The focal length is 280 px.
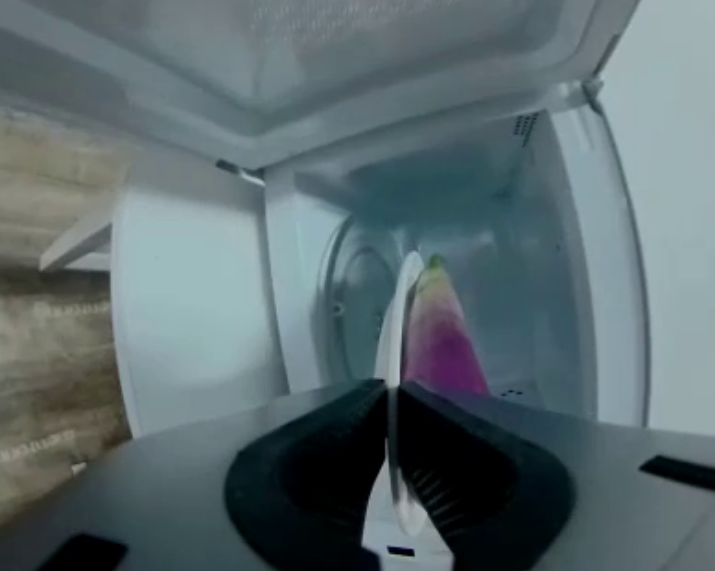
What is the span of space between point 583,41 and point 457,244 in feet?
1.06

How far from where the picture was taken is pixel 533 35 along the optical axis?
0.09 meters

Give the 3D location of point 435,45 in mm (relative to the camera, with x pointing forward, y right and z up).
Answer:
(104, 37, 119)

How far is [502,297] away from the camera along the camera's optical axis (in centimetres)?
37.9

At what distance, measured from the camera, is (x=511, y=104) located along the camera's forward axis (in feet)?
0.47

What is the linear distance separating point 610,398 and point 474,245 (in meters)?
0.28

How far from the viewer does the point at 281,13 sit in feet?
0.28

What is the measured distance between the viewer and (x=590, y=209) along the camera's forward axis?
133 millimetres

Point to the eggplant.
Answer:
(437,339)

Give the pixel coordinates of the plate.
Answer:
[393, 332]

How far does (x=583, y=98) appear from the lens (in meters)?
0.12

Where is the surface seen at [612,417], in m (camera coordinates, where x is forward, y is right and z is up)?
(0.139, 0.170, -0.097)

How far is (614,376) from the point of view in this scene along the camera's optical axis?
137mm

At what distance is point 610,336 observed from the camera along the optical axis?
13.6 cm
